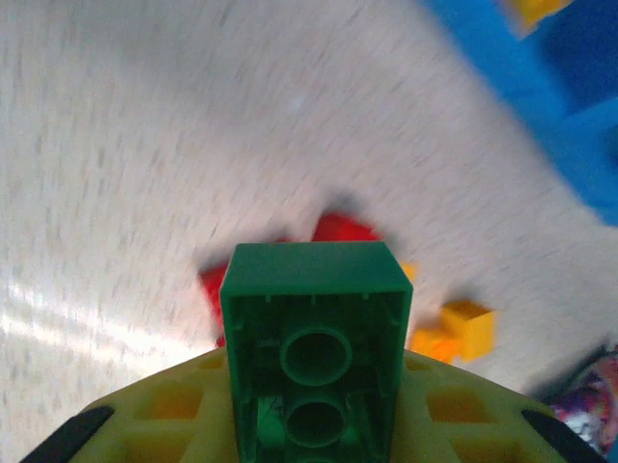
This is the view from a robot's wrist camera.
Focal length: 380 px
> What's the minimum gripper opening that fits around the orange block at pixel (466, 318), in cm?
3.8 centimetres
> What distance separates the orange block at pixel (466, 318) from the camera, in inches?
12.0 inches
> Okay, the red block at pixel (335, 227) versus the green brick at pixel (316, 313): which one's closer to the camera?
the green brick
